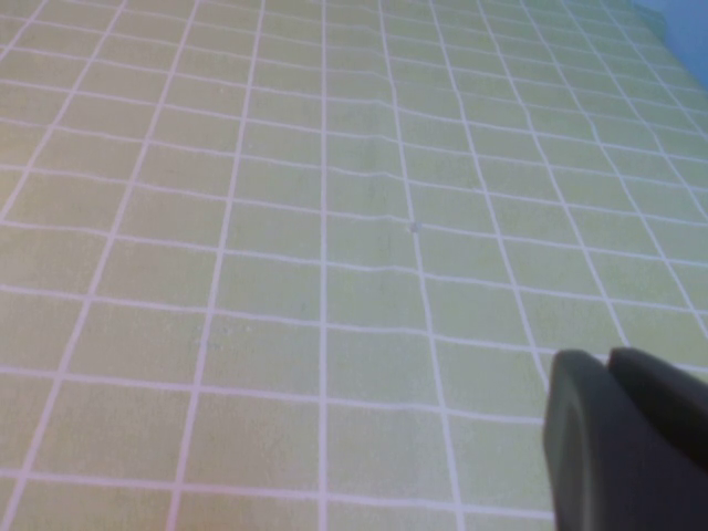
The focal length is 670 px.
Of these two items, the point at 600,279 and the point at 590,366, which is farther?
the point at 600,279

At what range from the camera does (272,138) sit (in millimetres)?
424

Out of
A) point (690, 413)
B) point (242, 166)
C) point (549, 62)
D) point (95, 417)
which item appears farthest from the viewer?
point (549, 62)

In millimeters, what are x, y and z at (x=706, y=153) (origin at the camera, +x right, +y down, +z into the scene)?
(281, -100, 536)

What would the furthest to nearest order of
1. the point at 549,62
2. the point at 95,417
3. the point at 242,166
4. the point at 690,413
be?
1. the point at 549,62
2. the point at 242,166
3. the point at 95,417
4. the point at 690,413

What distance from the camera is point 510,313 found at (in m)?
0.377

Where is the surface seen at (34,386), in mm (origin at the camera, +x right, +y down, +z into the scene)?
(-130, 44, 277)

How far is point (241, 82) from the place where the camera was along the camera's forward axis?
0.461m

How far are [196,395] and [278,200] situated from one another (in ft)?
0.452

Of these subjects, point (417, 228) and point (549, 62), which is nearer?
point (417, 228)

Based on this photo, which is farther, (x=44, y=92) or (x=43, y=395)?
(x=44, y=92)

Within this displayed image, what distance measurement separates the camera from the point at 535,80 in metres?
0.561

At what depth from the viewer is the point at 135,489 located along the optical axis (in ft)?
0.824

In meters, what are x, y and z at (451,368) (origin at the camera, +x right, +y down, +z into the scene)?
(0.050, 0.045, 0.337)

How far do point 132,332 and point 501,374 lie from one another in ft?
0.594

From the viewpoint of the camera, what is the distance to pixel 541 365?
1.154ft

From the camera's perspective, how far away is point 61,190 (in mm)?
352

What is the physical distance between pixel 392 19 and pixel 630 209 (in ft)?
0.885

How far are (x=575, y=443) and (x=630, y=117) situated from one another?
511 mm

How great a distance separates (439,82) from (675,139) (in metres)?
0.195

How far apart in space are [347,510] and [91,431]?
105 mm

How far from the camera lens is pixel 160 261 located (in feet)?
1.110

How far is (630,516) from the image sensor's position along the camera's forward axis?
68 mm
